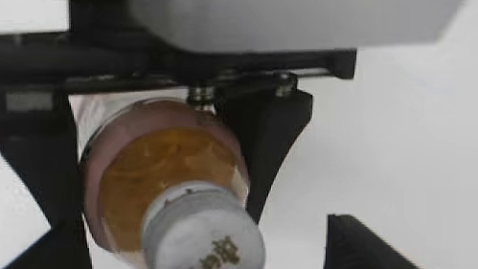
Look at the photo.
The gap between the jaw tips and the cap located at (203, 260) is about 1.5 centimeters.
